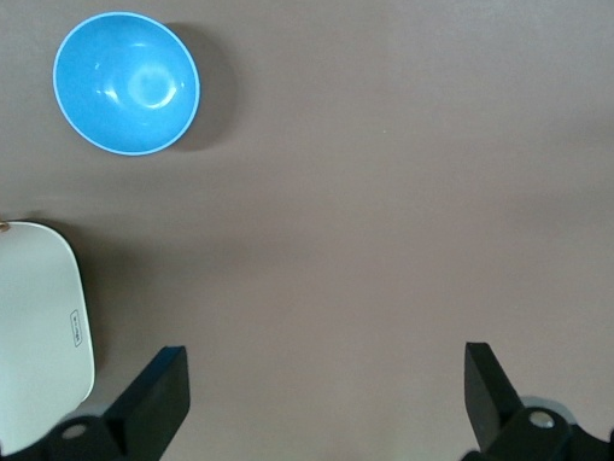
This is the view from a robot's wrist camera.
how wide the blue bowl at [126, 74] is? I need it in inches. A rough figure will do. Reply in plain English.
The width of the blue bowl at [126, 74] is 5 in.
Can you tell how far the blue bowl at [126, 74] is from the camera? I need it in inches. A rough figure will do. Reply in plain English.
The distance between the lens and the blue bowl at [126, 74] is 19 in.
